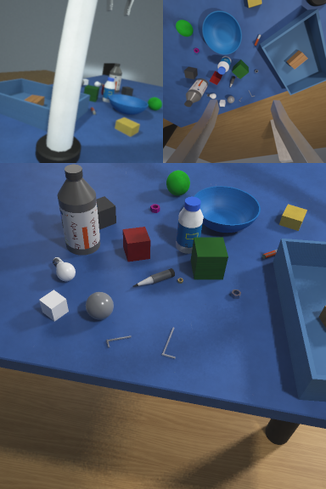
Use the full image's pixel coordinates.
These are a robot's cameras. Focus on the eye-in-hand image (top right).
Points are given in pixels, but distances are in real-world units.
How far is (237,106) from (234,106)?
19mm

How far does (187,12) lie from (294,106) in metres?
2.20

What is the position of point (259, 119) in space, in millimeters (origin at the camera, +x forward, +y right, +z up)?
(2226, 366, -940)

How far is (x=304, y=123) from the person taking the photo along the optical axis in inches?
89.71

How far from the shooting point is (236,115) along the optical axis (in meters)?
2.16

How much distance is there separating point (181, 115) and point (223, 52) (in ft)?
2.24

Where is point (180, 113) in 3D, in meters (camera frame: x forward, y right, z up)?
(0.715, -0.514, -0.255)

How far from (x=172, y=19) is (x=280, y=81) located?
1.860ft

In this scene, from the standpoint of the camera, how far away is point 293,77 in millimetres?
486

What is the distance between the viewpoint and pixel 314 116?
2.11 metres

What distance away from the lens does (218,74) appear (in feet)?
1.55

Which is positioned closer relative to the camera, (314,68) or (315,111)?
(314,68)

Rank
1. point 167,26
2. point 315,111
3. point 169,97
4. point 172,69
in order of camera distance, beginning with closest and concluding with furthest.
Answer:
point 167,26, point 172,69, point 169,97, point 315,111

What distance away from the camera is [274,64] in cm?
44.5

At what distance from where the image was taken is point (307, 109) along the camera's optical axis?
1969 millimetres

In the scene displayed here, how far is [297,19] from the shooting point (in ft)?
1.04

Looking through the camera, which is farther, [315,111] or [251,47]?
[315,111]

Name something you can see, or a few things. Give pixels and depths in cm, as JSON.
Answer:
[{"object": "bin", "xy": [302, 42], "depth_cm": 38.3}, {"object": "ball", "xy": [184, 28], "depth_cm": 31.9}, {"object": "bowl", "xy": [221, 32], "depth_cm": 36.7}, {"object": "bottle", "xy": [224, 64], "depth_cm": 36.6}, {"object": "nut", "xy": [256, 71], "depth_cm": 47.2}, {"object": "cube", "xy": [240, 69], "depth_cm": 40.6}]
